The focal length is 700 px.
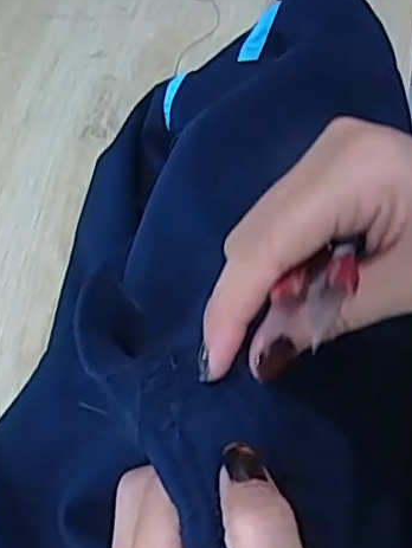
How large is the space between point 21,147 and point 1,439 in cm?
18.1

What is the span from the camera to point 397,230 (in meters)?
0.22

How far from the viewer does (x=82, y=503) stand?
340 millimetres

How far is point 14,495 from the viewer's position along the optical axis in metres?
0.34

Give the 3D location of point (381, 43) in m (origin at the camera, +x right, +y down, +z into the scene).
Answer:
(0.117, -0.153, 0.445)

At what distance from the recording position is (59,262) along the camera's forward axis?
0.41 m

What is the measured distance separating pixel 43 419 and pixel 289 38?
0.809ft

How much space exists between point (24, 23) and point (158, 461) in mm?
364

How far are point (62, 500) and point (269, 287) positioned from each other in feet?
0.59

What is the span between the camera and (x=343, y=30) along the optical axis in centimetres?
42.7

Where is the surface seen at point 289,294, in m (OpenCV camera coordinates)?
(0.026, 0.006, 0.218)

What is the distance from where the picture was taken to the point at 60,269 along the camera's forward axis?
411 mm

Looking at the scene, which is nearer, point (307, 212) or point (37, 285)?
point (307, 212)

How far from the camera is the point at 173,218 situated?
13.90 inches

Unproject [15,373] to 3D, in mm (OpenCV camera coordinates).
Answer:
(-100, 51, 393)

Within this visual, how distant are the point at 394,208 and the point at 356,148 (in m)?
0.02

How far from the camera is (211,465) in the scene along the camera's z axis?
22.8 centimetres

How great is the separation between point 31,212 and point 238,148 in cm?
14.0

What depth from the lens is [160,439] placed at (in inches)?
8.97
